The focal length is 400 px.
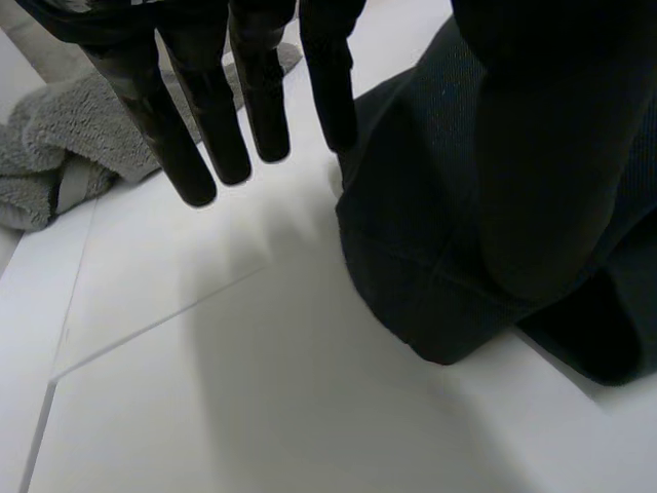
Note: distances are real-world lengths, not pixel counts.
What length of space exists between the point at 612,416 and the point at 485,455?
3.4 centimetres

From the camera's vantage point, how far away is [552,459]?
10.2cm

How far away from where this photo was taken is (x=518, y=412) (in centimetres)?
11.3

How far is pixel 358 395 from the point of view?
135mm

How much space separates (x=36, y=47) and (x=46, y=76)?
0.04 meters

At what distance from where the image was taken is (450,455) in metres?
0.11

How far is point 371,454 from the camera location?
4.72 inches

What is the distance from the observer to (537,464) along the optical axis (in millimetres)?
103

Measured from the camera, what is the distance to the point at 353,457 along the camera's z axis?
0.12 m

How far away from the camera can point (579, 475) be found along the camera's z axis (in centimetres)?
9.8

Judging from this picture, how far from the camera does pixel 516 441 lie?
4.26 inches

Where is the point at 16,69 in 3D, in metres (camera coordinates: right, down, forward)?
(-0.394, -0.228, 0.504)

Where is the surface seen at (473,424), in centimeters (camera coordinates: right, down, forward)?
(4.2, 5.0, 11.5)

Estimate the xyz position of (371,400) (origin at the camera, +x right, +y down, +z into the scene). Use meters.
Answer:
(0.014, 0.049, 0.132)
